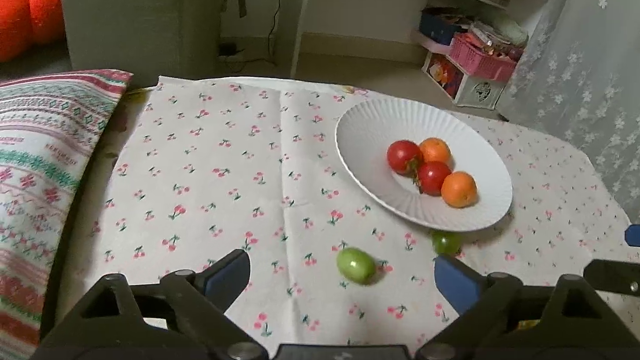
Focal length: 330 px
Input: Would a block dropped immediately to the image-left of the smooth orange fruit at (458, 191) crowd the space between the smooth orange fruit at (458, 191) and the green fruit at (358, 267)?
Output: yes
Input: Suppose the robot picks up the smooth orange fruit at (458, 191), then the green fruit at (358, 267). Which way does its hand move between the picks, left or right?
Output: left
